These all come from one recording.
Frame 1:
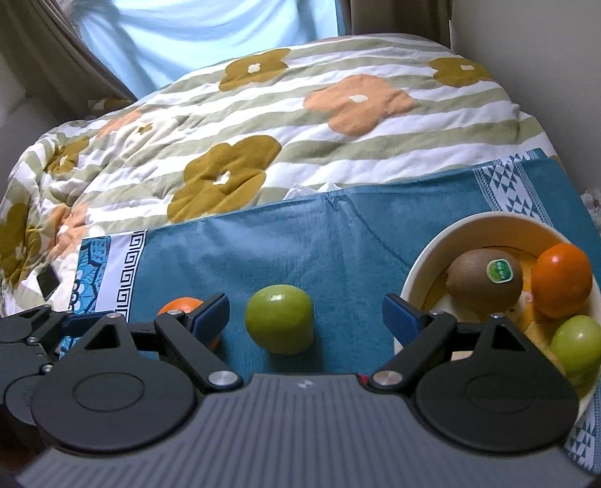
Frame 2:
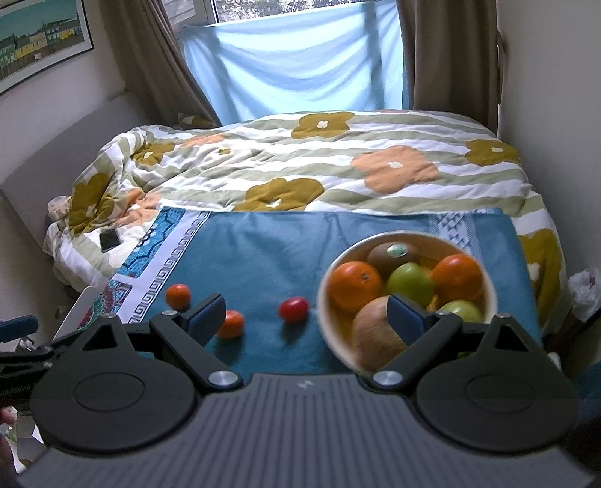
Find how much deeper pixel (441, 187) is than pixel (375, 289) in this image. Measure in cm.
Around 46.8 centimeters
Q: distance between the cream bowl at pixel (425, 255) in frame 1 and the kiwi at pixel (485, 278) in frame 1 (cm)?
Around 4.9 centimeters
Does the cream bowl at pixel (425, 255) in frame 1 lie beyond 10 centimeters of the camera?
Yes
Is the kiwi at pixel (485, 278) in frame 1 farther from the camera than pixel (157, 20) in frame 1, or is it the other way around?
Pixel (157, 20) in frame 1
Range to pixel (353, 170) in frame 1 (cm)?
Around 55.9 centimeters
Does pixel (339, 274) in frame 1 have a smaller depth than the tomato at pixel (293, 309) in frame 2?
Yes
